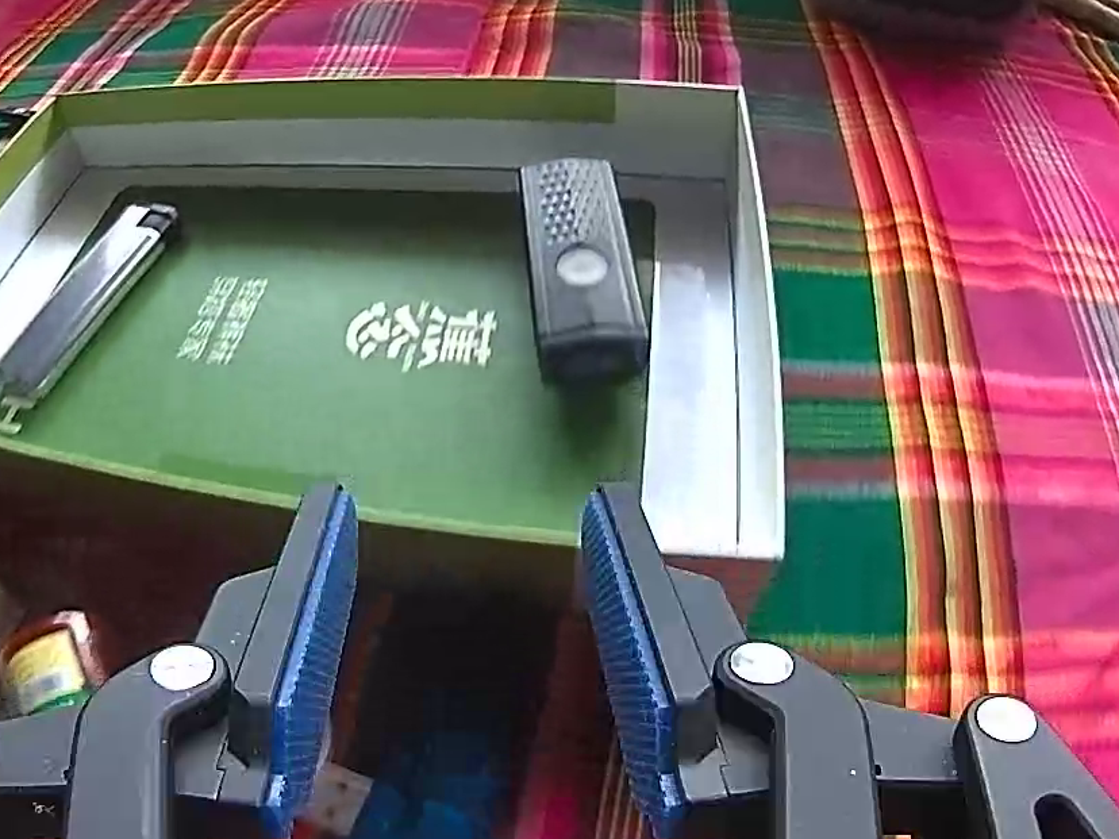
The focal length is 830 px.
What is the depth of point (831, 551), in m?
0.168
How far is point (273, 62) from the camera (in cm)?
33.9
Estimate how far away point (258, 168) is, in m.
0.282
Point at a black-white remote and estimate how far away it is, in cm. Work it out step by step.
Pixel: (589, 315)
Opposite edges: (529, 276), (632, 264)
Size in pixels = sqrt((632 - 529)**2 + (276 - 264)**2) = 104 px
Physical size ~ 2.6 cm
Distance from the camera = focal length * physical size / size in pixels = 830 * 2.6 / 104 = 20.8 cm
